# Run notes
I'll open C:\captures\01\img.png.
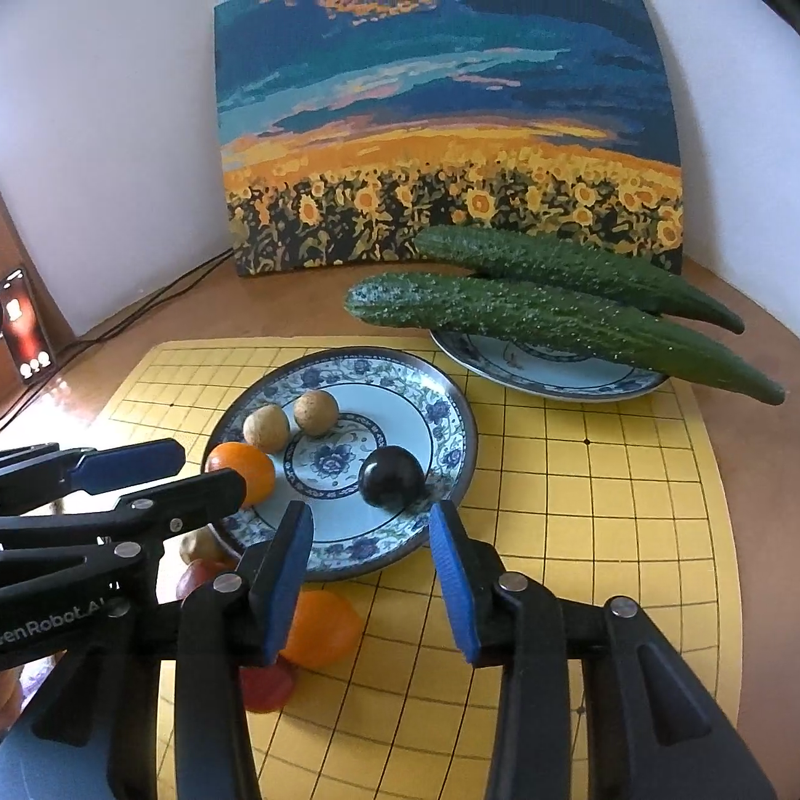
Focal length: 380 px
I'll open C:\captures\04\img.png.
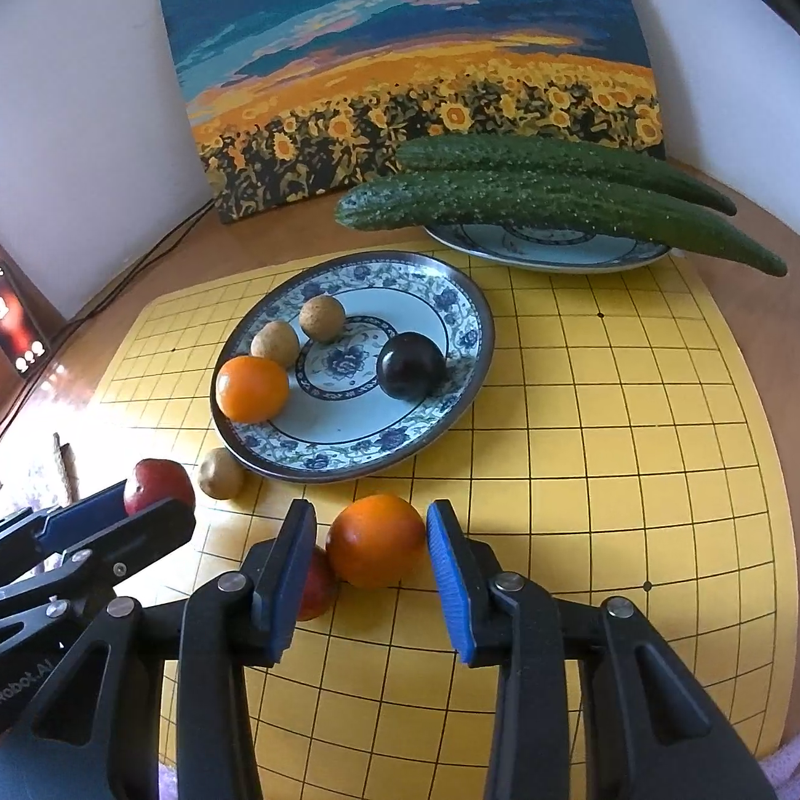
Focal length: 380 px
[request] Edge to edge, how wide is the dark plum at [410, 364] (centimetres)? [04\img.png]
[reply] 3.0
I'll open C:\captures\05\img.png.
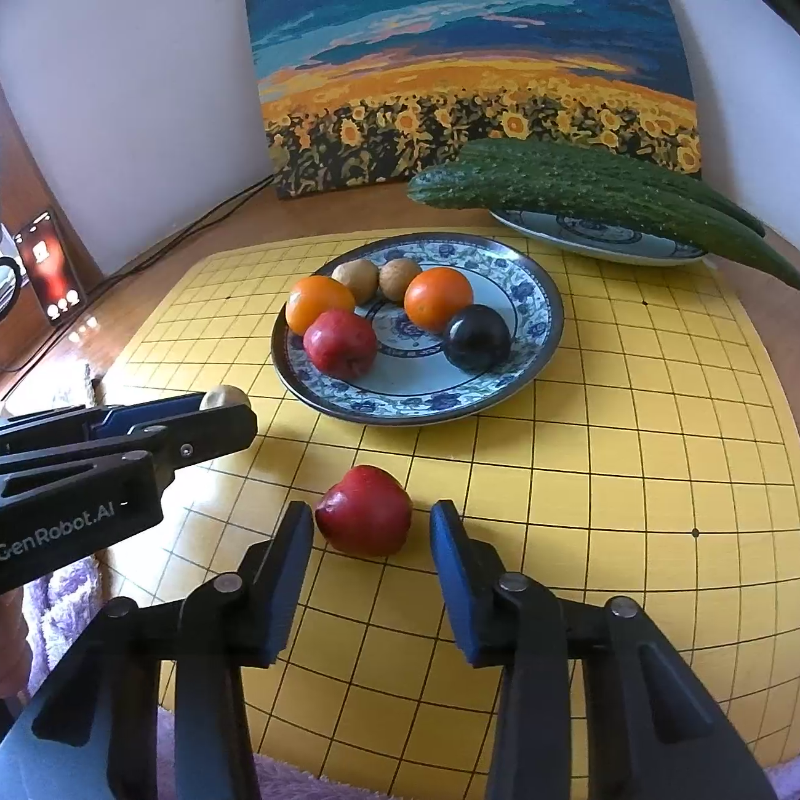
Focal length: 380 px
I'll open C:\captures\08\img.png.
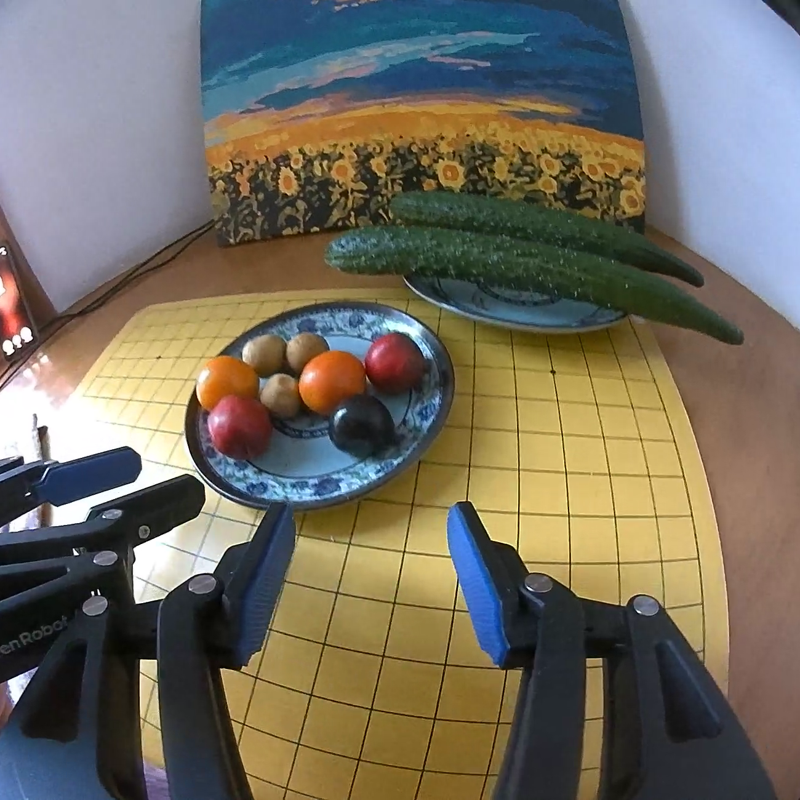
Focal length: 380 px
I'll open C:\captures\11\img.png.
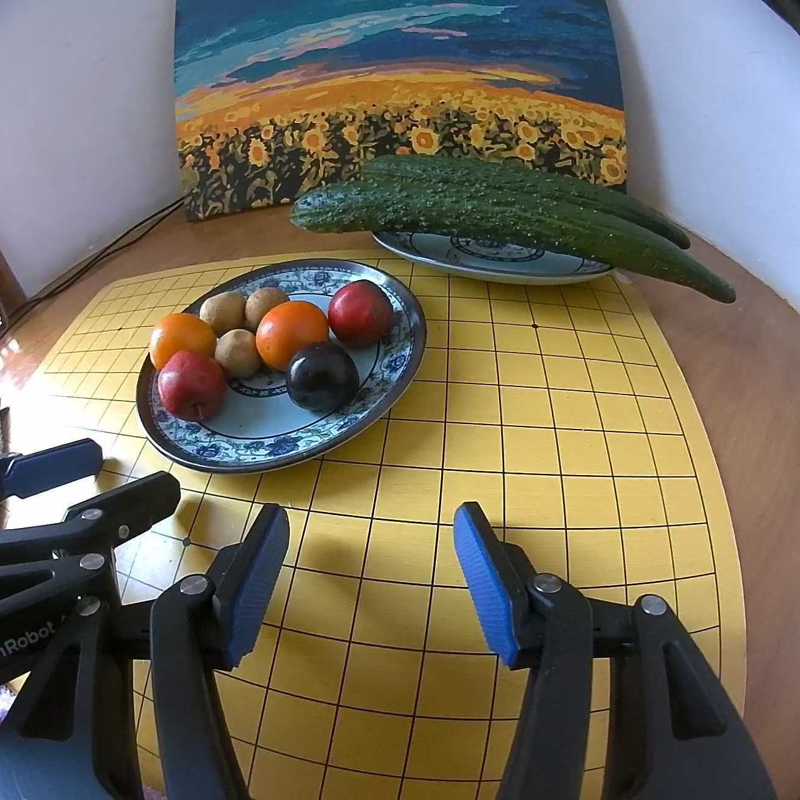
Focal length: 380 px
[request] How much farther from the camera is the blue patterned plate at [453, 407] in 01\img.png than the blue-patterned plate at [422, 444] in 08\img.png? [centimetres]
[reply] 3.3
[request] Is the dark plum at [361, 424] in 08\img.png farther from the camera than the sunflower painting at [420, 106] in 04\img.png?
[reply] no
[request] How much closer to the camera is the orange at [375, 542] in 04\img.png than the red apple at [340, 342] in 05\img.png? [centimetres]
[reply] 4.7
